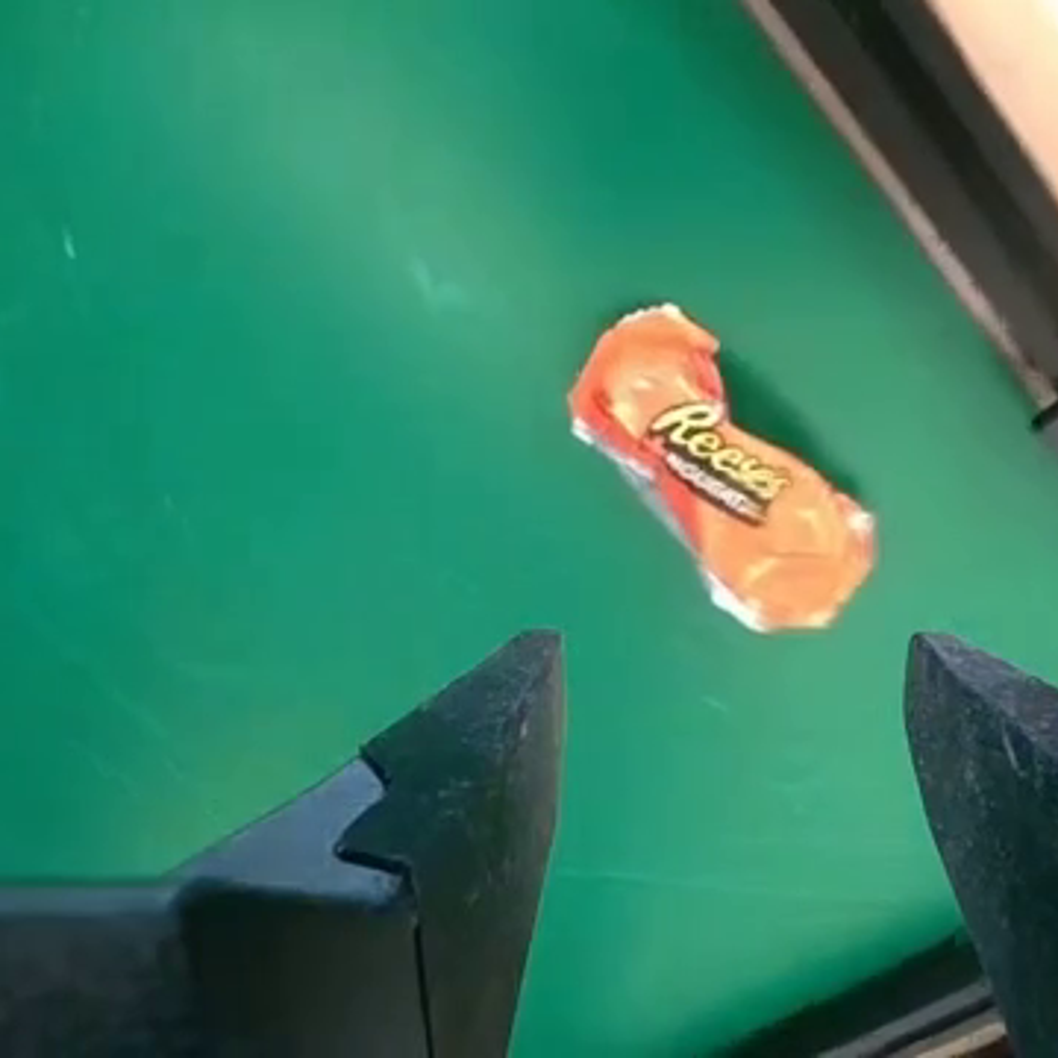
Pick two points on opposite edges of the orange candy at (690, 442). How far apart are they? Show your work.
Actual size ≈ 7.8 cm
Edge pixels: (598, 338), (839, 611)
Size in the image = √((839 − 598)² + (611 − 338)²) = 364 px
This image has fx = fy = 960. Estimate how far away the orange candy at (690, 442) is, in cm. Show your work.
Depth = focal length × actual size ÷ size in the image = 960 × 7.8 ÷ 364 = 20.6 cm
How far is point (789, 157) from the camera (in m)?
0.186
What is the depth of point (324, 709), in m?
0.255
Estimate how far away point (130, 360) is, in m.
0.211
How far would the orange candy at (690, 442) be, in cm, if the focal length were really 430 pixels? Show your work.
Depth = focal length × actual size ÷ size in the image = 430 × 7.8 ÷ 364 = 9.2 cm
